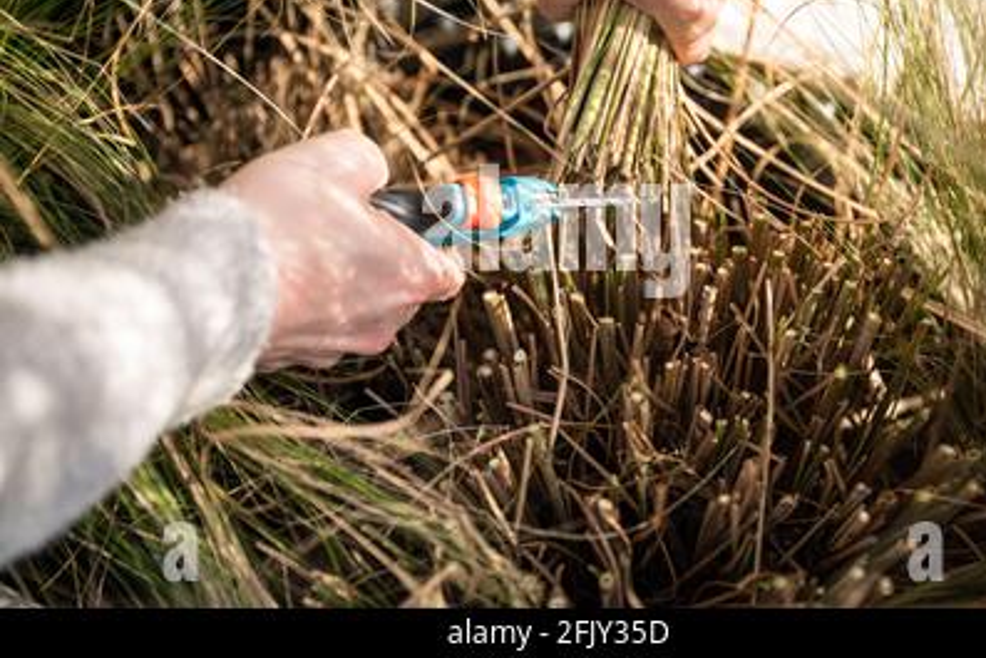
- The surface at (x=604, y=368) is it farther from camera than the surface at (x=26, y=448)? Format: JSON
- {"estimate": true}
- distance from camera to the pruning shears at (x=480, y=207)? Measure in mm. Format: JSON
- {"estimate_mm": 902}
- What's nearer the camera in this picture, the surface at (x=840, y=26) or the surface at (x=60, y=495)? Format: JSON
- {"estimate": "surface at (x=60, y=495)"}
